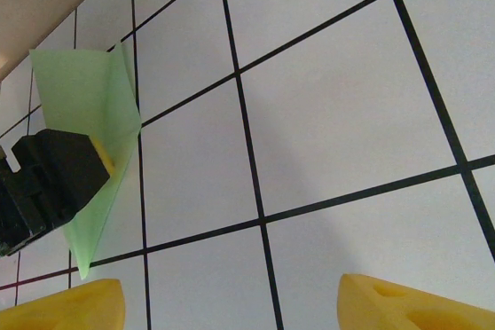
Do you need to move left to be aligned with the green paper near 107,113?
A. Yes B. No
Answer: A. Yes
What forward distance along the gripper's pointing direction separates the fingertips from the green paper near 107,113?
A. 14.0 cm B. 8.2 cm C. 4.8 cm D. 24.1 cm
Answer: D. 24.1 cm
